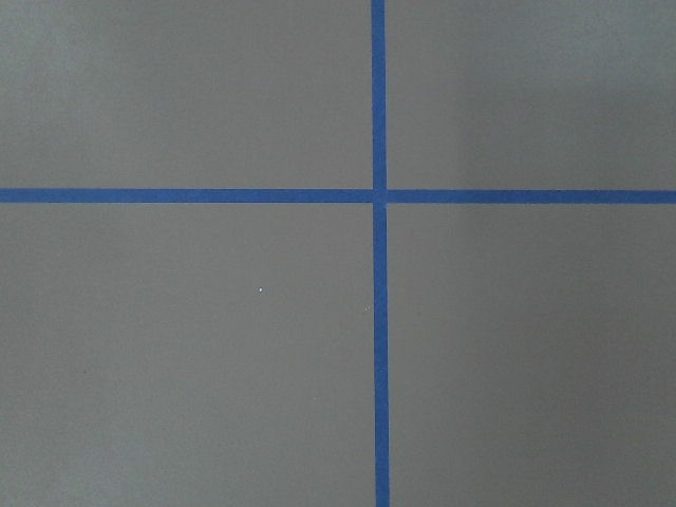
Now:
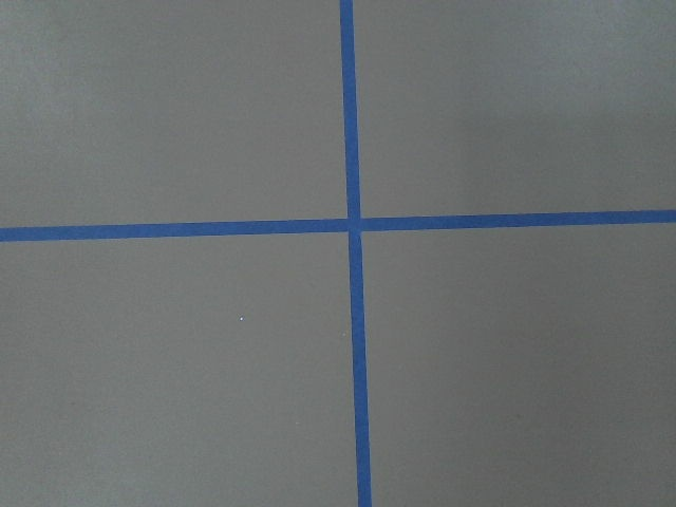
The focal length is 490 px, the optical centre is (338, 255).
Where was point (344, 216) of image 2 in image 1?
[370, 186]
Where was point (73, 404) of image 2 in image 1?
[85, 372]
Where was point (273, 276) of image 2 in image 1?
[293, 247]
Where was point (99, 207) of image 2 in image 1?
[115, 170]
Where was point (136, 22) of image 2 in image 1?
out of view
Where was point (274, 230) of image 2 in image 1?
[296, 199]
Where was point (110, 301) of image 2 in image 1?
[125, 268]
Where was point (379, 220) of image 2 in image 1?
[406, 192]
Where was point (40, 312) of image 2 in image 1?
[52, 277]
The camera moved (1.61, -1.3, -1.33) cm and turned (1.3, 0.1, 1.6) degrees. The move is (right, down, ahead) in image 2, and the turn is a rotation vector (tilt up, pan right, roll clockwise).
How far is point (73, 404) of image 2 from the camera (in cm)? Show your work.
Match in image 1: (85, 372)
Lens distortion: small
Without the rotation = (85, 372) rotated by (-1.3, -0.1, -1.6) degrees = (86, 391)
Disparity in x = 86 - 73 = 13 px
Pixels from centre = 86 - 338 = -252 px
Depth = (focal length × move right - pixels from centre × move ahead) / disparity = (490 × 1.61 - (-252) × (-1.33)) / 13 = (788.9 - 335.16) / 13 = 453.74 / 13 = 34.9 cm
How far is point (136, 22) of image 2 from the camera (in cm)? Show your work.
Match in image 1: out of view, so can't triangulate
Depth ≈ 36.9 cm
